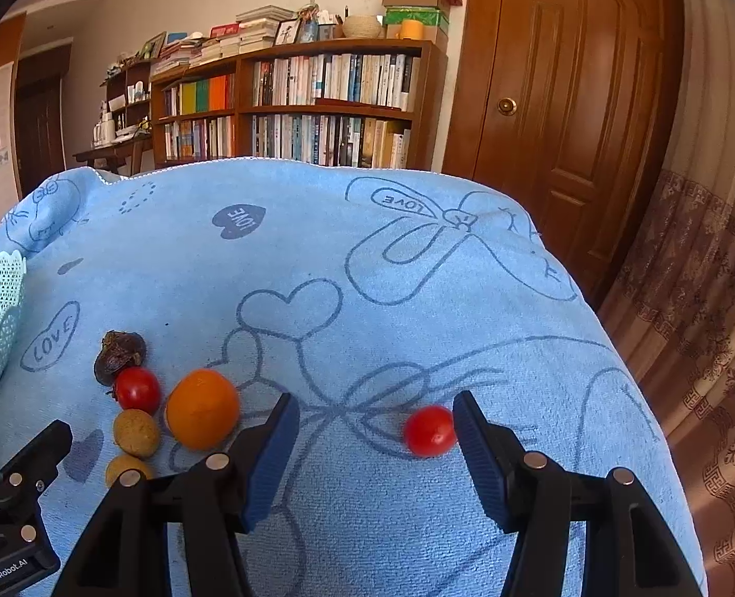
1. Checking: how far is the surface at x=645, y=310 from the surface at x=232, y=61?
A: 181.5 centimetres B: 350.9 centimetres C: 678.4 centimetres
A
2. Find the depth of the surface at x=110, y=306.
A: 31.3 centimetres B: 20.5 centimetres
B
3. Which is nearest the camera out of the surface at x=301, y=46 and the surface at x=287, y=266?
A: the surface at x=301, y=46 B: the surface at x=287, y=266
B
